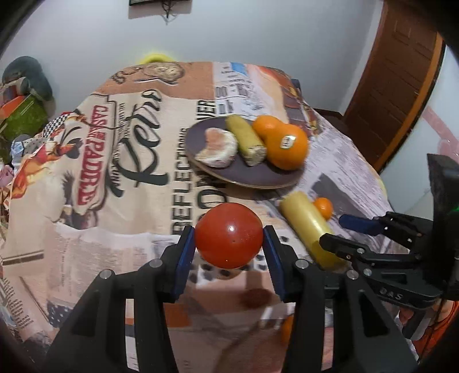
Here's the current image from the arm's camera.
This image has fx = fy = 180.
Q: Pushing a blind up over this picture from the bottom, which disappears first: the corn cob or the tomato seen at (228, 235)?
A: the tomato
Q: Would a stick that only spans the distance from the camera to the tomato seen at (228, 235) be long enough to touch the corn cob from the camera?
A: no
